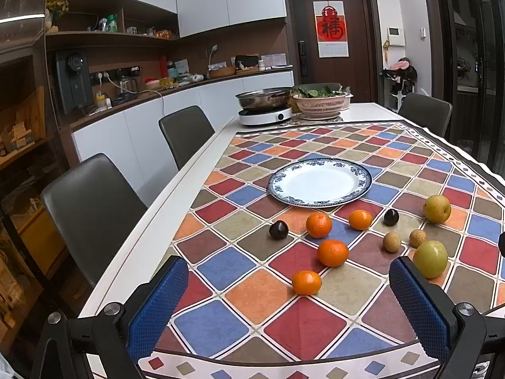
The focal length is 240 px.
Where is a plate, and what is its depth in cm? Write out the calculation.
Position in the image: (323, 181)
Edges: (267, 189), (371, 176)
Size in the image = √((371 - 267)² + (189 - 176)²) = 105 px
Physical size ≈ 21.8 cm
Depth = focal length · physical size / size in the image = 240 · 21.8 / 105 = 49.8 cm
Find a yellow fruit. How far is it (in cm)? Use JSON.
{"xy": [430, 256], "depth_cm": 25.1}
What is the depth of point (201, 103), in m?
2.06
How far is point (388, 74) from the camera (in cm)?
210.9
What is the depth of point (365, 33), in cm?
219.6
